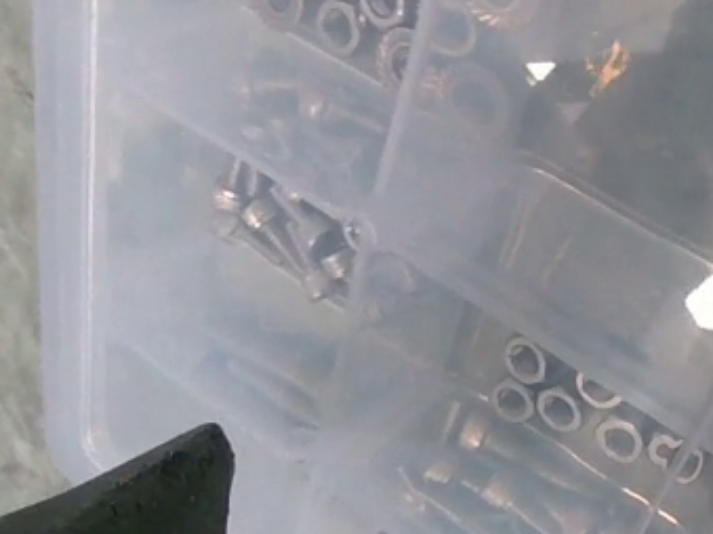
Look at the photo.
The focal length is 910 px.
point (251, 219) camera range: 17.5 centimeters.
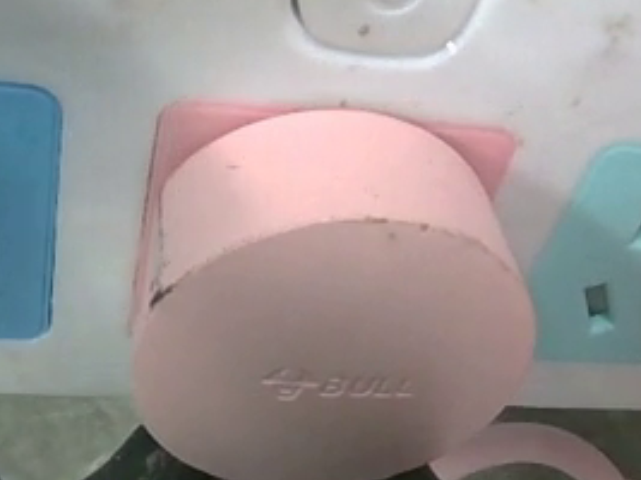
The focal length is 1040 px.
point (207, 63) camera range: 9.0 centimeters.
